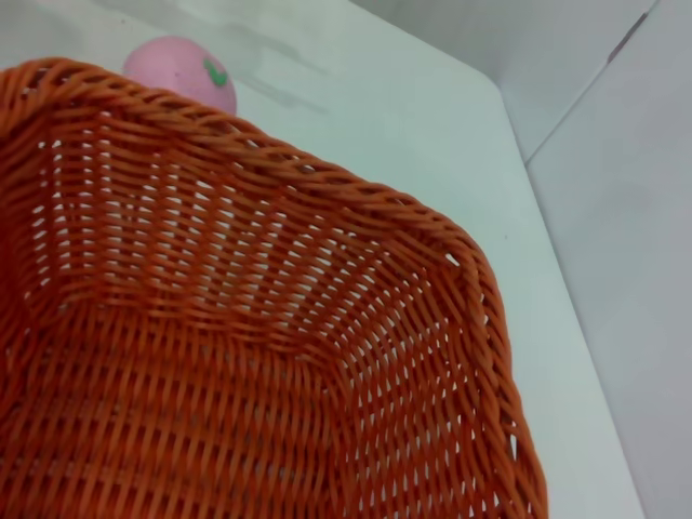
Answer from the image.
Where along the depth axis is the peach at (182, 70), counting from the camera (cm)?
31.6 centimeters

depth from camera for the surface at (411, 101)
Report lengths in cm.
56.1 centimeters

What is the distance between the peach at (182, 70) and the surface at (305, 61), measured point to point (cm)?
21.9 centimeters

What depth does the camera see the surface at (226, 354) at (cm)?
28.2 centimeters

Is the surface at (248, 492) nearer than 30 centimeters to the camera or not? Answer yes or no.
Yes

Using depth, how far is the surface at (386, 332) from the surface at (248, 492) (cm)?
8.2 centimeters

